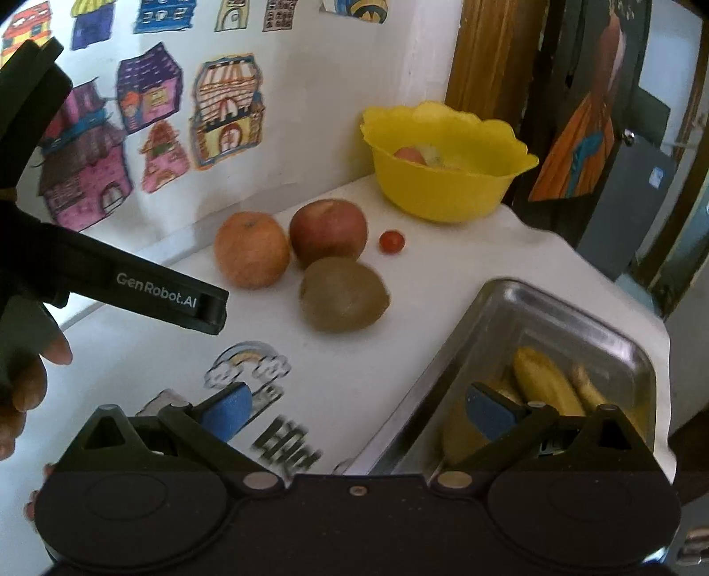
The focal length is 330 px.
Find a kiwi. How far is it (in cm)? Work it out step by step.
Position in the image: (343, 294)
Opposite edges: (300, 294), (388, 294)
Size in pixels = 388 - 300 = 88 px
True size ≈ 6.5 cm
Depth = focal length * true size / size in pixels = 330 * 6.5 / 88 = 24.4 cm
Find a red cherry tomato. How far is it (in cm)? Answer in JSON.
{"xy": [392, 240], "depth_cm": 32.0}
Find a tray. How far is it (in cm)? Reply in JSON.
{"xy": [510, 314], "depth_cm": 28.7}
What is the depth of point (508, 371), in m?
0.240
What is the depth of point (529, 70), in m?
0.445
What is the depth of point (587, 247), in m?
1.472
